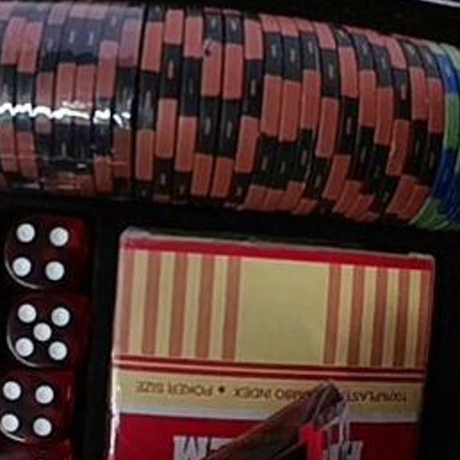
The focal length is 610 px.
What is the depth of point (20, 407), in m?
0.122
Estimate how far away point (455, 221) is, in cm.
11.0
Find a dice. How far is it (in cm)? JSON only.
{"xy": [45, 245], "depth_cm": 12.1}
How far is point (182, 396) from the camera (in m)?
0.116
